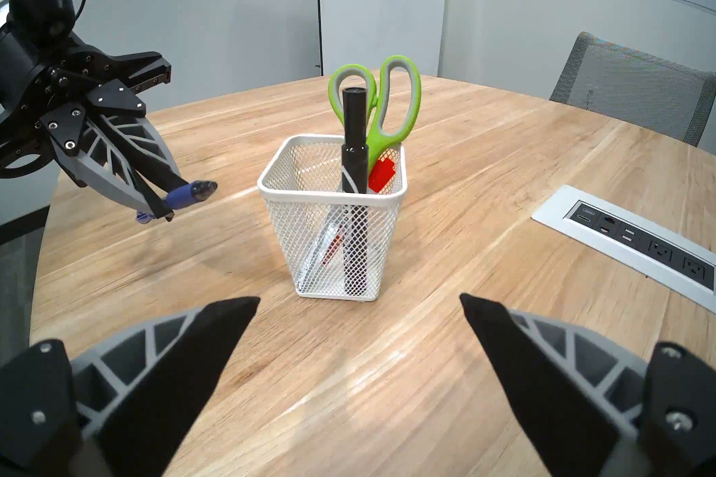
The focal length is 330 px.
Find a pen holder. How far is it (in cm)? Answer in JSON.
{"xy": [333, 234], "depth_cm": 22.3}
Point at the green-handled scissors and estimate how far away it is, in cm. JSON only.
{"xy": [379, 141], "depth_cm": 25.7}
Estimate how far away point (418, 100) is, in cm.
25.7
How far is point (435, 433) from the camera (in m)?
0.185
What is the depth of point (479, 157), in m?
0.509
